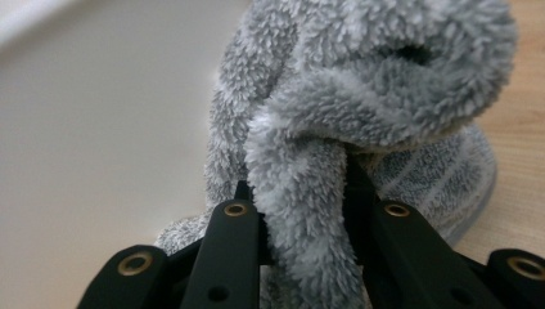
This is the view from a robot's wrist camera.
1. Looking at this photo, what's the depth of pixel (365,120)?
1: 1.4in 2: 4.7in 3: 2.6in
3: 2.6in
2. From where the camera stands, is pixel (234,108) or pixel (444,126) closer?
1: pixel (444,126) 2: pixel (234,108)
1: pixel (444,126)
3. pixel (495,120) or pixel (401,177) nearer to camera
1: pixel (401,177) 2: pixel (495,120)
1: pixel (401,177)
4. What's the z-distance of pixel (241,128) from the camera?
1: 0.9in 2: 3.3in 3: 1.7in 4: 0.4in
2: 3.3in
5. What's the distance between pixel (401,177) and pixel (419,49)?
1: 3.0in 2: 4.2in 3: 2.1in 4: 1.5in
3: 2.1in
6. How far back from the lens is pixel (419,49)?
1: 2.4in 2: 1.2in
1: 2.4in
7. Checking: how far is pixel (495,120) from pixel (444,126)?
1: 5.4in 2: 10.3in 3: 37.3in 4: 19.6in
1: 5.4in
